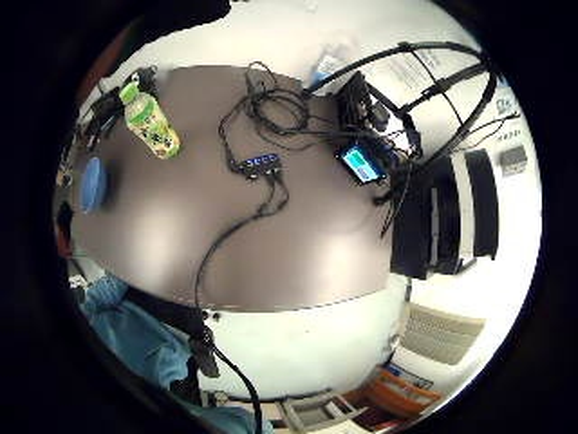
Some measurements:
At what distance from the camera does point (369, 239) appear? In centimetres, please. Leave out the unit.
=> 35.3
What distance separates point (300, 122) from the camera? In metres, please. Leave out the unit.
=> 0.354
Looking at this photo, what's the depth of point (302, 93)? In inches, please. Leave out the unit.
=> 14.1
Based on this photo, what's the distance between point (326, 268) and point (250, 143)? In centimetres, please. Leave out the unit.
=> 36.1
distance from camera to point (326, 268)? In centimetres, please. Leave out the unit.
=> 31.2
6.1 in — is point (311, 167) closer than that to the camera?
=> No
